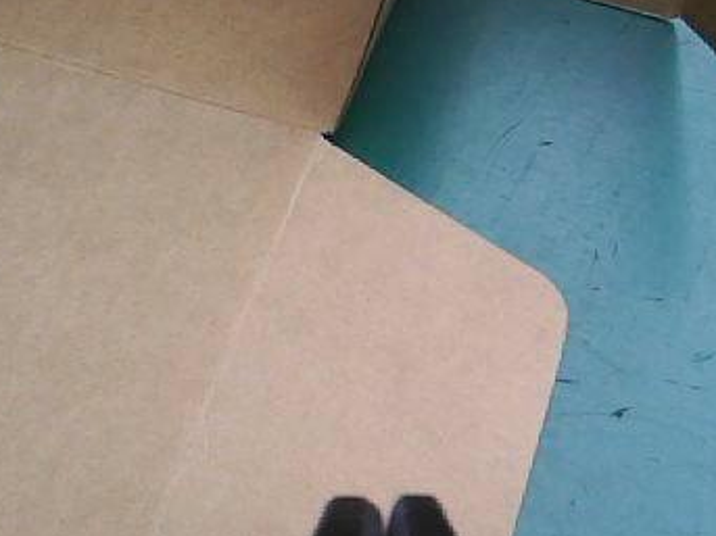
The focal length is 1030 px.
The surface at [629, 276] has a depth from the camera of 33.3 cm.
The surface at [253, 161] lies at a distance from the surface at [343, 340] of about 7.4 cm.
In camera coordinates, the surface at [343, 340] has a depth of 32.1 cm.
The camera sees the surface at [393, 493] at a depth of 29.7 cm.
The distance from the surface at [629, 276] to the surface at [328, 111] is 11.7 cm.
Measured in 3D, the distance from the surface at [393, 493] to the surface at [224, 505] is 4.9 cm.
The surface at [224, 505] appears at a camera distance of 29.5 cm.
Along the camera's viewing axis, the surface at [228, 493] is 29.7 cm out.
